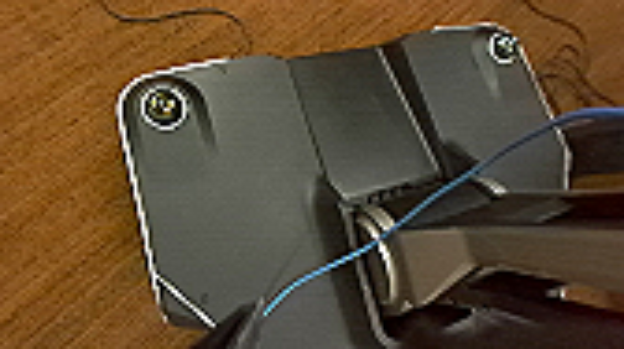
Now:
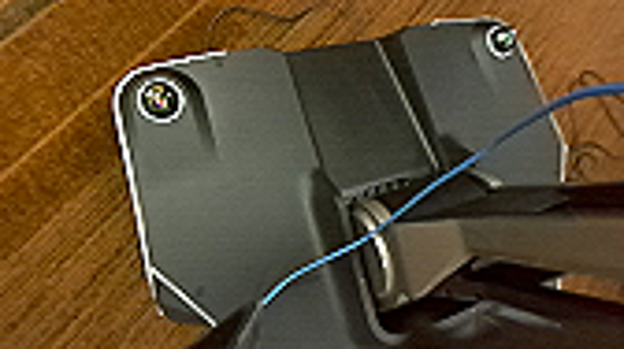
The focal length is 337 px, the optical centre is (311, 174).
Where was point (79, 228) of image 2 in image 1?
[57, 126]
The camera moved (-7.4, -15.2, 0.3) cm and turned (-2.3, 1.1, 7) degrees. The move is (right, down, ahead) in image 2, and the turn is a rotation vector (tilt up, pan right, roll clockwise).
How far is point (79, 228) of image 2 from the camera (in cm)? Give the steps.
Same point in image 1: (57, 126)
Lens distortion: small
Corrected for the turn = (57, 126) rotated by (2.3, -1.1, -7) degrees = (41, 144)
Shift in y = 144 - 228 = -84 px
Pixels from centre = 144 - 174 = -30 px
Depth = (focal length * move down - pixels from centre * move ahead) / shift = (337 * (-15.2) - (-30) * 0.3) / (-84) = (-5122.4 - (-9)) / (-84) = -5113.4 / (-84) = 60.9 cm
